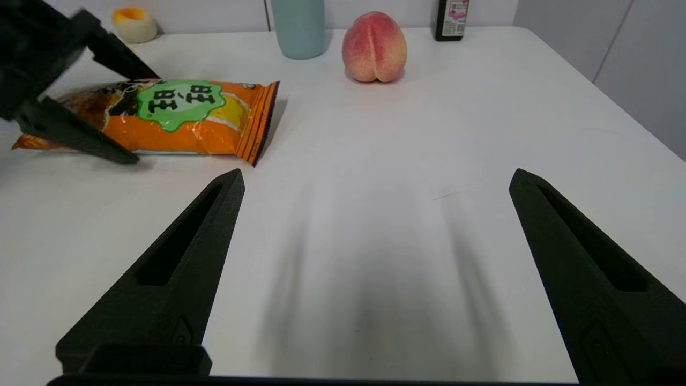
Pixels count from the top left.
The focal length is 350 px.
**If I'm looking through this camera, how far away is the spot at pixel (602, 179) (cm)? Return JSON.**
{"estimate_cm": 27.0}

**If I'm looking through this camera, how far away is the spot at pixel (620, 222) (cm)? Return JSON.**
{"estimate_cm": 23.7}

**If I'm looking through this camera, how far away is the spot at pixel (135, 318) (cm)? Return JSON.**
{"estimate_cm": 7.2}

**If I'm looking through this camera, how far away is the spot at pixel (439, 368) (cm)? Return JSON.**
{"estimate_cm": 17.2}

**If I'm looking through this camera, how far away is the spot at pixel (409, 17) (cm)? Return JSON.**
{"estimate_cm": 54.2}

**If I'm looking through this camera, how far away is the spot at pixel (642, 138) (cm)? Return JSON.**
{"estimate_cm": 30.8}

